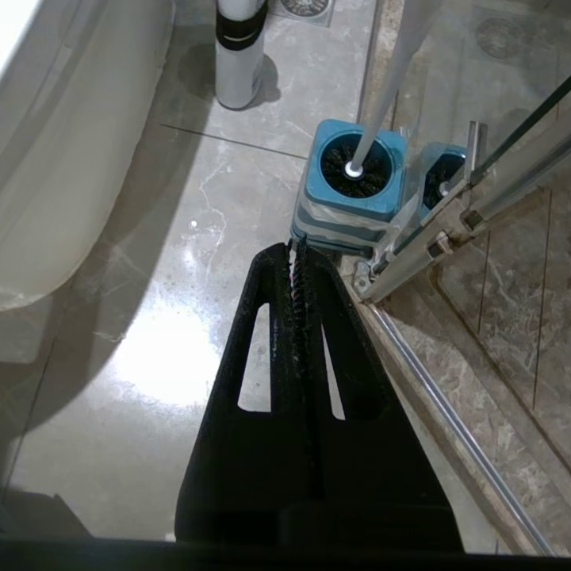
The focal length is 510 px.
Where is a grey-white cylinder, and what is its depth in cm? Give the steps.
Position in the image: (238, 64)
Edges: (215, 55), (263, 55)
Size in pixels = 263 - 215 = 48 px
Actual size ≈ 6.3 cm
Depth = focal length × actual size / size in pixels = 510 × 6.3 / 48 = 66.9 cm
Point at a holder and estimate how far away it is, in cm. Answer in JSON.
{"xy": [356, 171], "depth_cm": 55.8}
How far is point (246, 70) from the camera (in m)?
0.674
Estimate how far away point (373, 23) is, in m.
0.813
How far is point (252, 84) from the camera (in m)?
0.712
